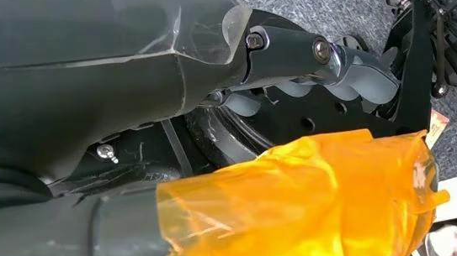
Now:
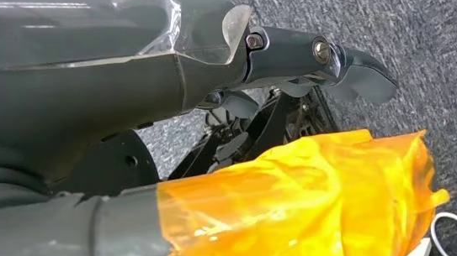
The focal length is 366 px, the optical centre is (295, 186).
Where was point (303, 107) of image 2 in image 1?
[439, 13]
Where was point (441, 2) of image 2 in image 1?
out of view
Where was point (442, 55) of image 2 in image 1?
out of view
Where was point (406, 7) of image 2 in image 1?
out of view
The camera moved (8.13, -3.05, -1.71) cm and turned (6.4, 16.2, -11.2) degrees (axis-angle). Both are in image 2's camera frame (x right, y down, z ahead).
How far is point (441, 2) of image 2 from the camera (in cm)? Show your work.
Same point in image 1: out of view, so can't triangulate
Depth ≈ 55.3 cm
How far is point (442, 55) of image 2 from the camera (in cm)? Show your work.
Same point in image 1: out of view, so can't triangulate
Depth ≈ 57.3 cm
